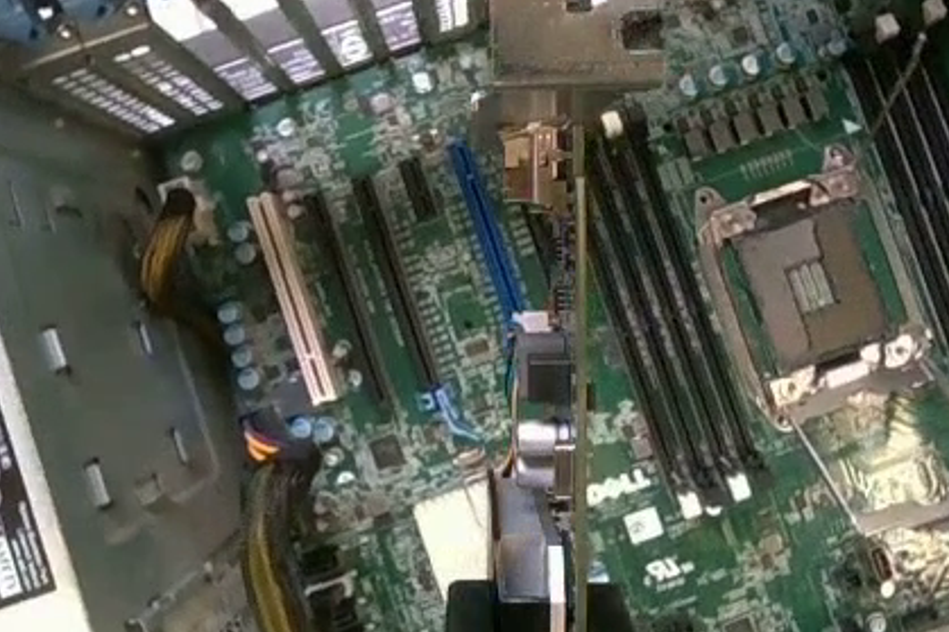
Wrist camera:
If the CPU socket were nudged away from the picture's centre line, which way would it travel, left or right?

right

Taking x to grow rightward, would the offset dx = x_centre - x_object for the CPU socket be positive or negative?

negative

